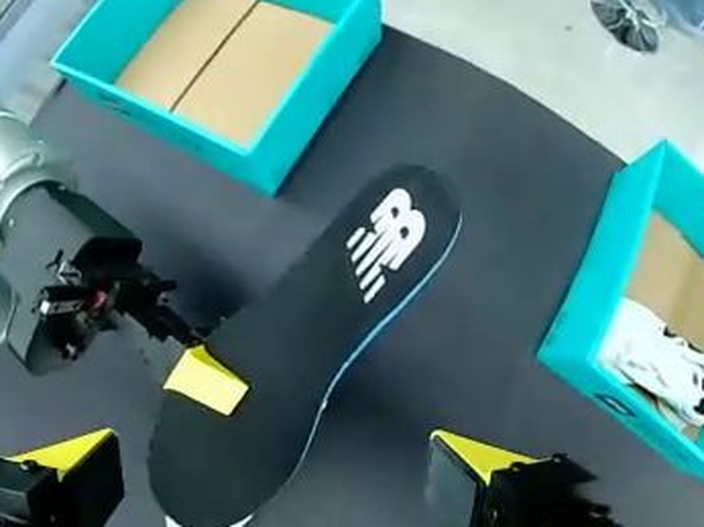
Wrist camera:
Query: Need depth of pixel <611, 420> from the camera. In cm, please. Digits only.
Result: 49.2
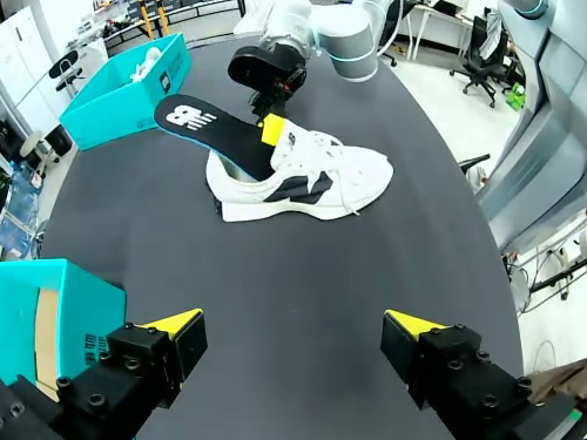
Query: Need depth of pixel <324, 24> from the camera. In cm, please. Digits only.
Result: 32.8
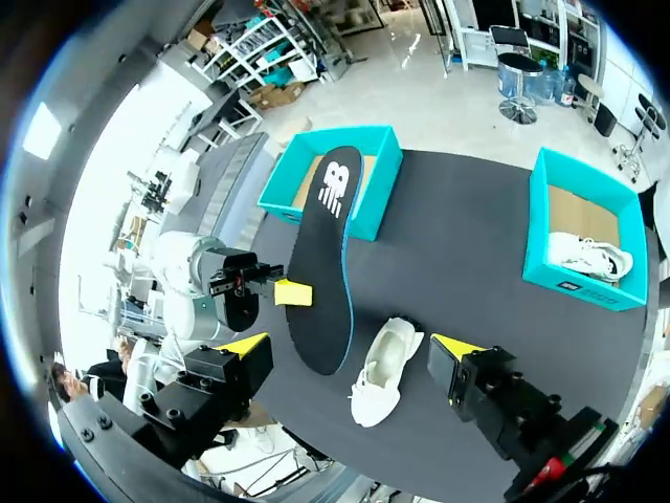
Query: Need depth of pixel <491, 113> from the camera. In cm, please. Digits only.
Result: 133.0
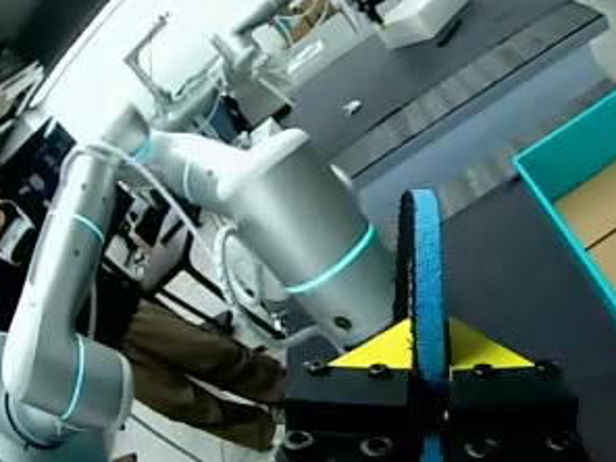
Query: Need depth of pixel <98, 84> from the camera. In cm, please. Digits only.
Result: 495.0
